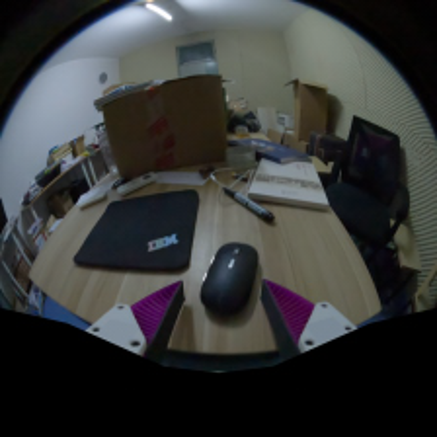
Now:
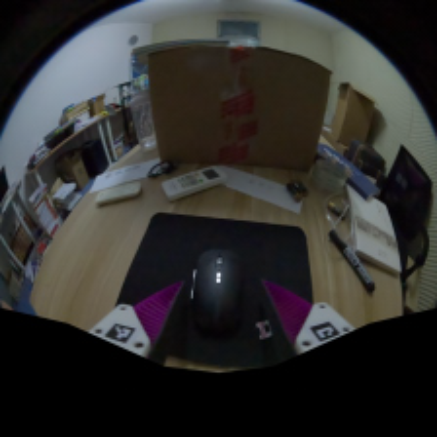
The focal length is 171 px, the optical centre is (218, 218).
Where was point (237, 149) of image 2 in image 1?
[165, 157]
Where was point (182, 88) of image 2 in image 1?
[124, 125]
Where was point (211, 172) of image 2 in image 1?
[147, 176]
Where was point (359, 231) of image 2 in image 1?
[258, 181]
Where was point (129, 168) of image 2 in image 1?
[101, 186]
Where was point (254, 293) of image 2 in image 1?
[151, 226]
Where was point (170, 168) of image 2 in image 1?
[125, 180]
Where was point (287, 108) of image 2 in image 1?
[191, 118]
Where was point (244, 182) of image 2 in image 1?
[170, 177]
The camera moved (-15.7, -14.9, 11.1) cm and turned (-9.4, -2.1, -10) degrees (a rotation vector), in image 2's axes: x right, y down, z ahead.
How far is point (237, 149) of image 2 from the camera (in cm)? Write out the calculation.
Same point in image 1: (165, 157)
Lens distortion: too large to triangulate
Estimated depth ≈ 38.0 cm
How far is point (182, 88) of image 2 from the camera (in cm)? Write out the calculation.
Same point in image 1: (124, 125)
Lens distortion: too large to triangulate
Estimated depth ≈ 27.2 cm
